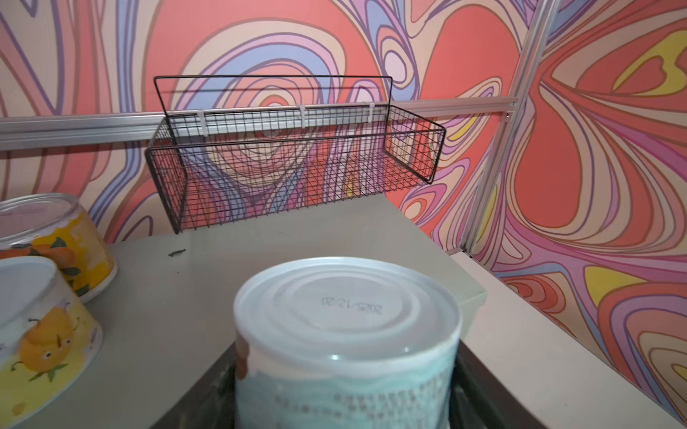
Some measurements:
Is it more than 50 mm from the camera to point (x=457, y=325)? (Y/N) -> Y.
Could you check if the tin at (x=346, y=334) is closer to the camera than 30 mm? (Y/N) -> N.
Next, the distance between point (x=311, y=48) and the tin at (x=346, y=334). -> 456 mm.
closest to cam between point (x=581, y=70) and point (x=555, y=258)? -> Point (x=581, y=70).
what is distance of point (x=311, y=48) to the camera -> 411 mm.
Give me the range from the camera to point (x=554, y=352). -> 545 mm.
